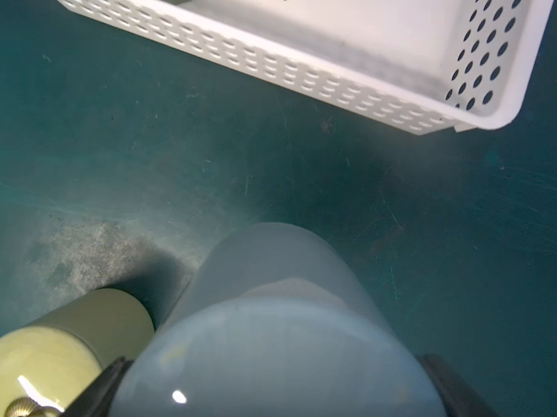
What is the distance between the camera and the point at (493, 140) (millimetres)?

282 millimetres.

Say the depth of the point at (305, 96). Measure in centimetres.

27.1 centimetres.

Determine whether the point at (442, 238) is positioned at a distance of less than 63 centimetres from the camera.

Yes.

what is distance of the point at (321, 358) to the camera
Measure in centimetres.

6.4 centimetres.

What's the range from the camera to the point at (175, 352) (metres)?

0.061 metres.

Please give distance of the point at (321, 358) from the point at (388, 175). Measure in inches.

9.3 inches.

